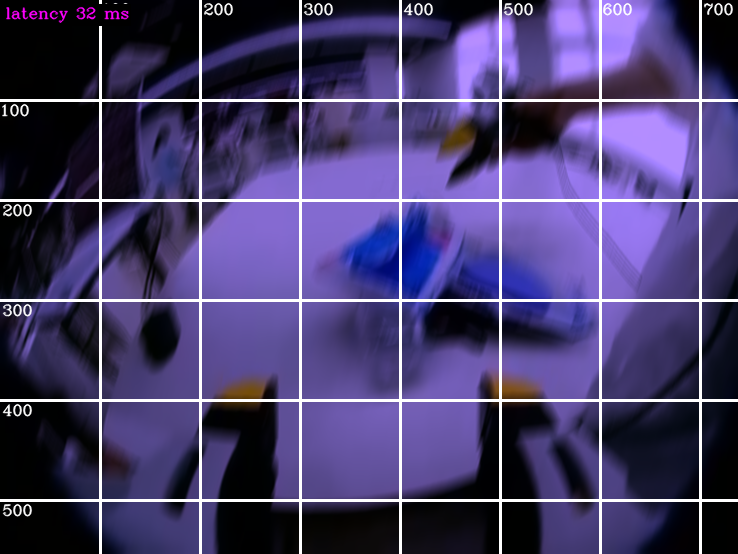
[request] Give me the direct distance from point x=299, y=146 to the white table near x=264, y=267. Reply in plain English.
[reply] I'd say 2.618 meters.
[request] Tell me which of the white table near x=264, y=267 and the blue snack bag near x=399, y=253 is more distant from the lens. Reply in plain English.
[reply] That's the white table.
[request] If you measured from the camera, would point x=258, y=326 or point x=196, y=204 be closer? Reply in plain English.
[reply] That would be point x=258, y=326.
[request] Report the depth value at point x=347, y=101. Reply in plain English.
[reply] The depth is 2.252 meters.
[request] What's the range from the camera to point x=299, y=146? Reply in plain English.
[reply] I'd say 2.429 meters.
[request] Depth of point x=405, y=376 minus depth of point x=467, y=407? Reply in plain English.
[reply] Around 0.032 meters, I think.
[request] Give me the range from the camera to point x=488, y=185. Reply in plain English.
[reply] It's roughly 0.555 meters from the lens.
